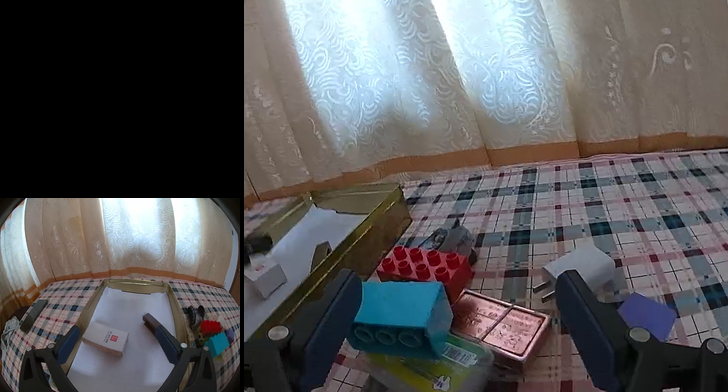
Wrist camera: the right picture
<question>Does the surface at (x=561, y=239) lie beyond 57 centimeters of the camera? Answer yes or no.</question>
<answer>no</answer>
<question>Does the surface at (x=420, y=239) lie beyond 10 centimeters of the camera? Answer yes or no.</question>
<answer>yes</answer>
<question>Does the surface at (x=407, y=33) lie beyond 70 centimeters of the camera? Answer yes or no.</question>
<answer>no</answer>
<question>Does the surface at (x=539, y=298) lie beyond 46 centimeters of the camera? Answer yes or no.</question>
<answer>no</answer>
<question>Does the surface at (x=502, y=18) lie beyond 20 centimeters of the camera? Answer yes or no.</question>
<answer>yes</answer>
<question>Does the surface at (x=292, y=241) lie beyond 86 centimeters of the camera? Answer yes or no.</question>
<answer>no</answer>
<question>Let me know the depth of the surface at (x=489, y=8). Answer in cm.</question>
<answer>about 34.7 centimeters</answer>
